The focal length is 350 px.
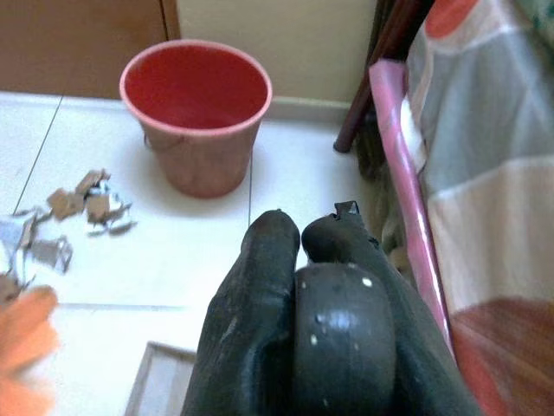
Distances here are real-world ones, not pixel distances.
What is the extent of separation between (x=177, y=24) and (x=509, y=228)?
0.799 metres

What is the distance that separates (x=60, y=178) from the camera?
874 mm

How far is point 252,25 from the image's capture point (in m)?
0.828

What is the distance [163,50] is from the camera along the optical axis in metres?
0.771

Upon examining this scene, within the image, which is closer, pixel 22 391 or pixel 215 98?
pixel 22 391

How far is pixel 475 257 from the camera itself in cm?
46.5

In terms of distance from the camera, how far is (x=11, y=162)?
880 mm

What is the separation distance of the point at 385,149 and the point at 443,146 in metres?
0.136

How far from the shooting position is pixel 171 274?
0.791 meters

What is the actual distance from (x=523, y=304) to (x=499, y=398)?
4.76 inches

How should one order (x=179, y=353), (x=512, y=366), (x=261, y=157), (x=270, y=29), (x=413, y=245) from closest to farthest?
1. (x=512, y=366)
2. (x=413, y=245)
3. (x=179, y=353)
4. (x=270, y=29)
5. (x=261, y=157)

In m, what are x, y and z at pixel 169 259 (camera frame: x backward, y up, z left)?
(-0.808, -0.131, 0.253)

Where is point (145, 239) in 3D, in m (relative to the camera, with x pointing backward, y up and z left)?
(-0.826, -0.087, 0.313)

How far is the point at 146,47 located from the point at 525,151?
0.841m

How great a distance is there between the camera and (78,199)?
0.845m

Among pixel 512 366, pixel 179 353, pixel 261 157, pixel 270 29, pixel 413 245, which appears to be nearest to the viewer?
pixel 512 366

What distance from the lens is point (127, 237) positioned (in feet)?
2.705

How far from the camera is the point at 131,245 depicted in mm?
815

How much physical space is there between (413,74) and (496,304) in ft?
1.380

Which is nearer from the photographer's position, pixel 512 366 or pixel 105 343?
pixel 512 366

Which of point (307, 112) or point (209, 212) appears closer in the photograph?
point (209, 212)

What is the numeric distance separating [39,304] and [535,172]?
2.869 ft

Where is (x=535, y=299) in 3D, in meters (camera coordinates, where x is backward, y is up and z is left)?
(-0.373, -0.102, -0.270)
